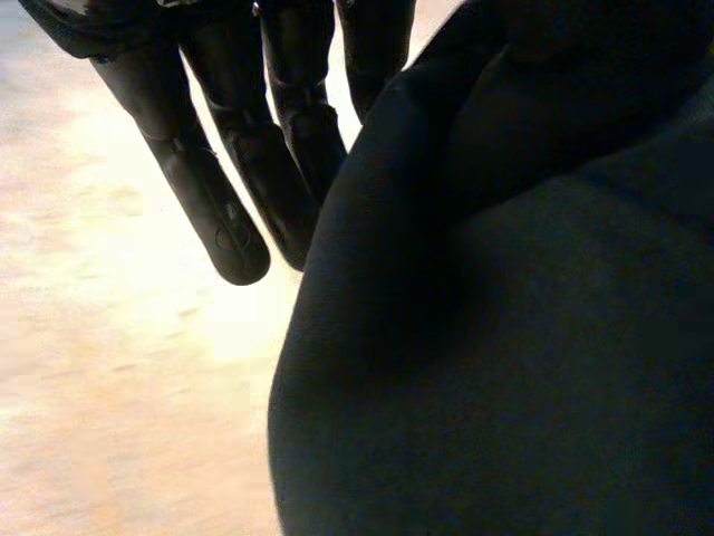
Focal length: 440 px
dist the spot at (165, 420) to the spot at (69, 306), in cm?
My estimate is 22.6cm.
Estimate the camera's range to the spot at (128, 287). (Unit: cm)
63.1cm.
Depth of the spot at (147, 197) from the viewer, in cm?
Its depth is about 72.6cm.
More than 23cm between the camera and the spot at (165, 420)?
yes
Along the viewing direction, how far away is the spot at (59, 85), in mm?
865mm from the camera.
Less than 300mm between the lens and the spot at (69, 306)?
no
